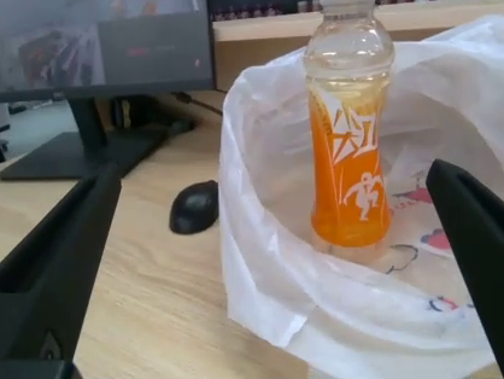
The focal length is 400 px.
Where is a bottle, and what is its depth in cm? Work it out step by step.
Position in the image: (350, 51)
Edges: (310, 111), (381, 111)
Size in pixels = 381 − 310 = 71 px
Physical size ≈ 5.1 cm
Depth = focal length × physical size / size in pixels = 400 × 5.1 / 71 = 28.7 cm
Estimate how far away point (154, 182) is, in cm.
53.9
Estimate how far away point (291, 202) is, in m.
0.417
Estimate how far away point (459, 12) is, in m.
0.390
